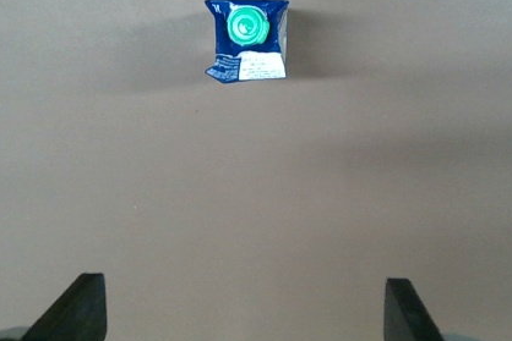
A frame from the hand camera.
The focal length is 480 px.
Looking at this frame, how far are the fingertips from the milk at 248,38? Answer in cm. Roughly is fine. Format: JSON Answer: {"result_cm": 26}
